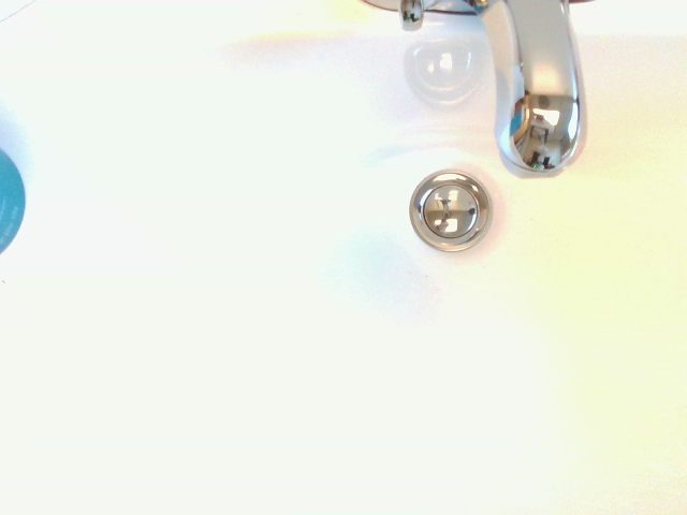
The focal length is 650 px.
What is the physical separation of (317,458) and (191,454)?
0.074 m

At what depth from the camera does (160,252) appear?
0.394 metres

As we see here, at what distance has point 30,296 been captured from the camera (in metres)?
0.394

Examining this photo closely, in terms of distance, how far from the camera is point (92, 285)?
39.4cm

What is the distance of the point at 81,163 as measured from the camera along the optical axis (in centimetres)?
39.8

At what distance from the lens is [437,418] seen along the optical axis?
15.18 inches

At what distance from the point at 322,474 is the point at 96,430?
5.35 inches

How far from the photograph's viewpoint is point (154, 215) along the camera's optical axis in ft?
1.297

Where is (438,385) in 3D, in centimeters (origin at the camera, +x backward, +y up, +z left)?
(-38.7, -8.0, -5.6)

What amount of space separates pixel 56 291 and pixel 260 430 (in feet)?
0.486

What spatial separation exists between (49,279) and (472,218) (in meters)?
0.257

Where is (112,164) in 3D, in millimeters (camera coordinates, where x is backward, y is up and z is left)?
(-398, 53, 141)

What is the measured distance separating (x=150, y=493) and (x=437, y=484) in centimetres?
16.7

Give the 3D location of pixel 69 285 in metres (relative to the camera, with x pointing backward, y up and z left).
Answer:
(-0.394, -0.021, 0.165)

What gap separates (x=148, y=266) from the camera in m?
0.394

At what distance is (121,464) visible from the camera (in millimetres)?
386

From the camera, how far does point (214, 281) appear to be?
1.288 ft
